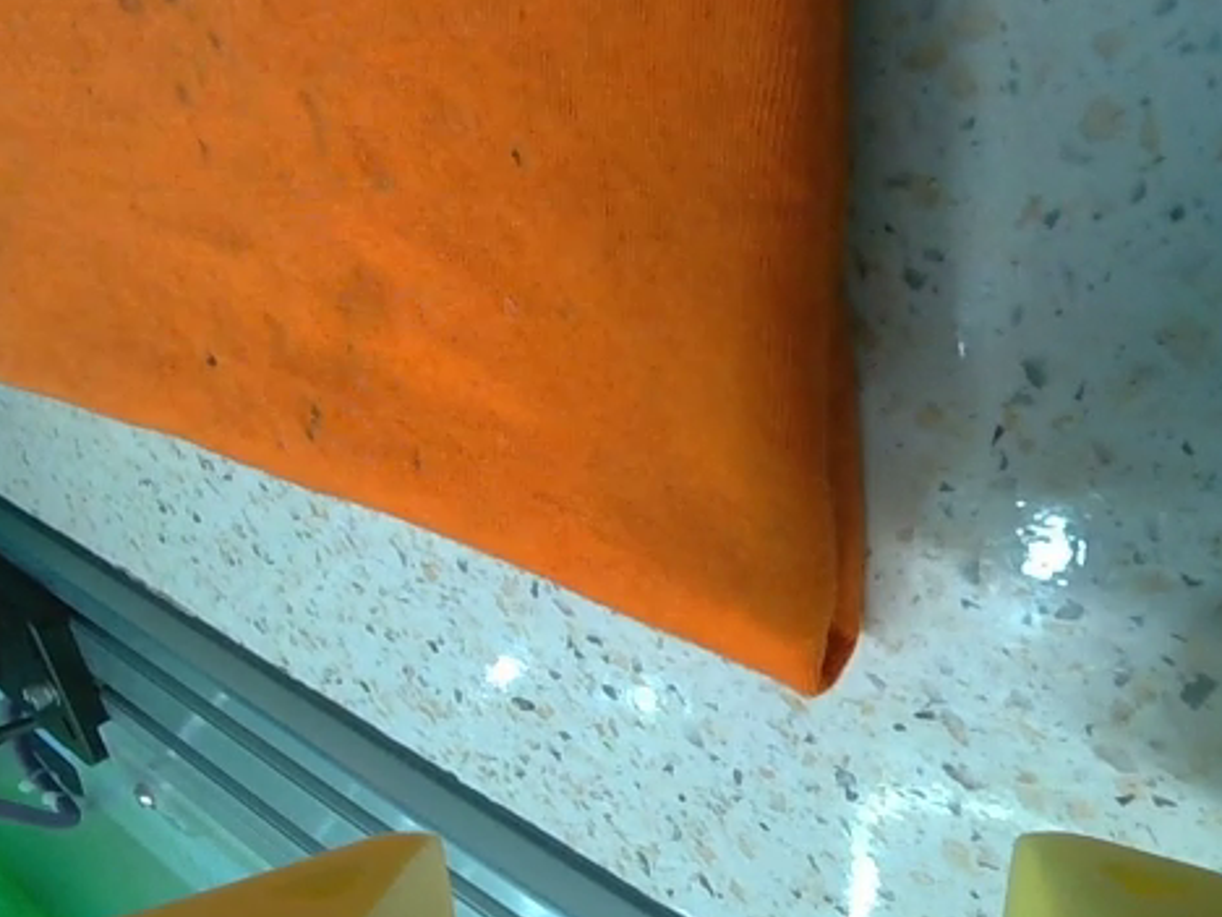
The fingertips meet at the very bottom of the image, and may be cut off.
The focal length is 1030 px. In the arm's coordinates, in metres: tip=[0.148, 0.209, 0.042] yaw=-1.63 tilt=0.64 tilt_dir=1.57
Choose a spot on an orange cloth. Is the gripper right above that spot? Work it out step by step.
Orange cloth: pixel (398, 184)
Going straight down, the gripper lands at: (907, 684)
Offset right in the image ≈ -0.069 m
Offset up in the image ≈ 0.050 m
Image right, in the arm's axes = (cos(yaw), sin(yaw)) = (cos(-1.63), sin(-1.63)) = (-0.059, -0.998)
Image up, in the arm's axes = (-sin(yaw), cos(yaw)) = (0.998, -0.059)
Move = offset right * image right + offset up * image up = -0.069 * (-0.059, -0.998) + 0.050 * (0.998, -0.059) = (0.054, 0.066) m
Goal = tip + move = (0.148, 0.209) + (0.054, 0.066) = (0.202, 0.275) m
Length of the move = sqrt(0.054^2 + 0.066^2) = 0.085 m
Lined up (within 0.02 m)? 0.085 >= 0.02, so no
